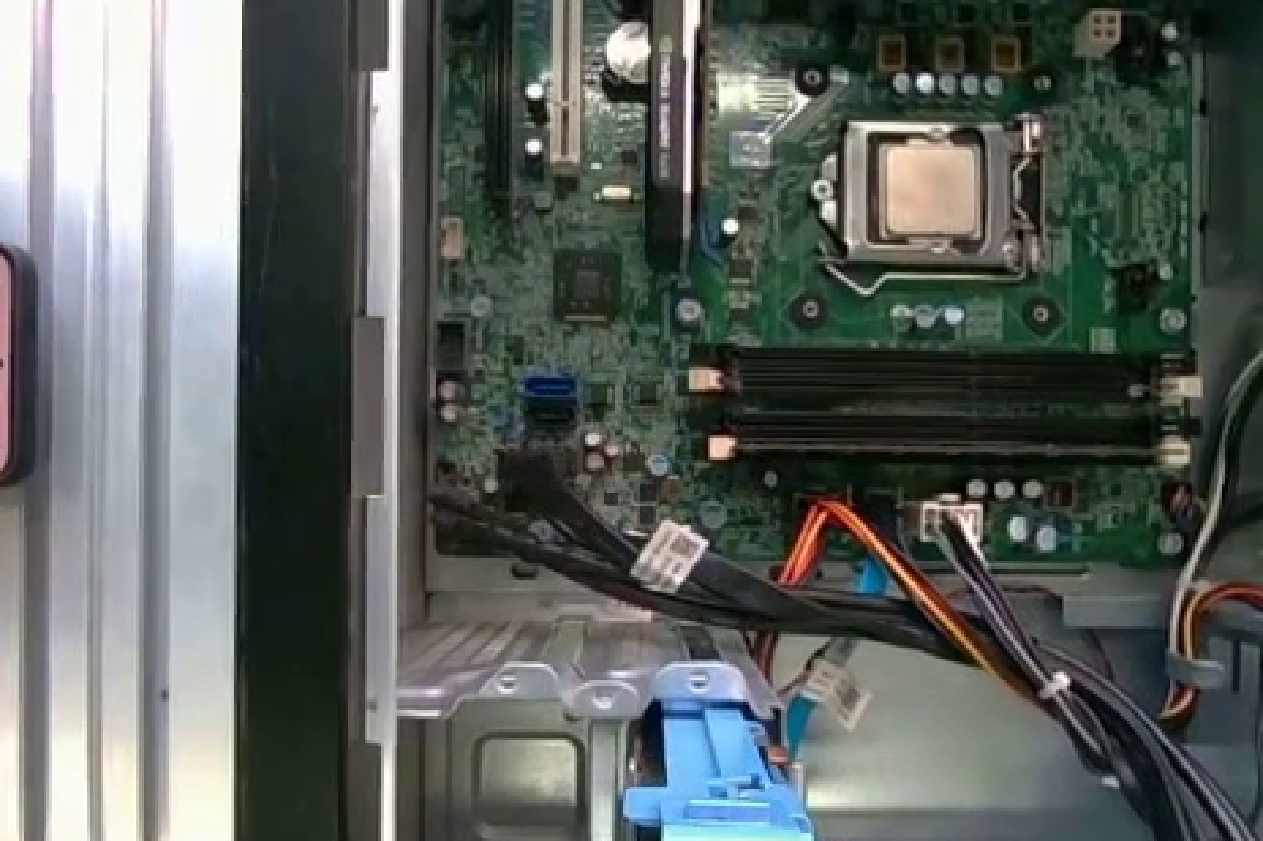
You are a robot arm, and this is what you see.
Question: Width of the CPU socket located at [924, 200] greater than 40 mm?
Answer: Yes

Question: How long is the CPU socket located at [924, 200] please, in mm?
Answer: 72 mm

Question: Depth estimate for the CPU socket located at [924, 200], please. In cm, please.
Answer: 34.4 cm

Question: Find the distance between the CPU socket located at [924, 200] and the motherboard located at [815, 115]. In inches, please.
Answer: 1.8 in

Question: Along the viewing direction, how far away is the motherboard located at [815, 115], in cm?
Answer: 34.7 cm

